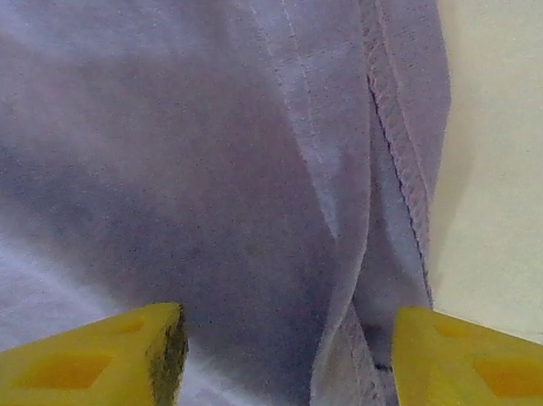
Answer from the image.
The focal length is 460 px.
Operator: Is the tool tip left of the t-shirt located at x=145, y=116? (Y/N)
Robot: N
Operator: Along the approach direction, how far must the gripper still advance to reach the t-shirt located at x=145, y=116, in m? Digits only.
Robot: 0.025
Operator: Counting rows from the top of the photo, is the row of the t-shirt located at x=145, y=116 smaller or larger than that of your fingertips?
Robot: smaller
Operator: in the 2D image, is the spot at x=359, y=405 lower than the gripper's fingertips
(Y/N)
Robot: Y
